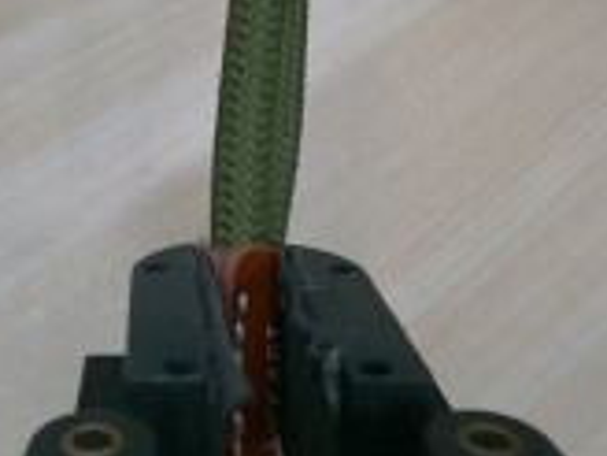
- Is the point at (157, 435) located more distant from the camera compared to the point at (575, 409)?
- No
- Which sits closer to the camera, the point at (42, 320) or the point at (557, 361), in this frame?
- The point at (42, 320)
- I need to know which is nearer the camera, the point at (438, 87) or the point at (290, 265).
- The point at (290, 265)
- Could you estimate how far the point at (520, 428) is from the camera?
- Roughly 7.5 cm
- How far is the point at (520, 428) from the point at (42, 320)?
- Roughly 9.8 cm
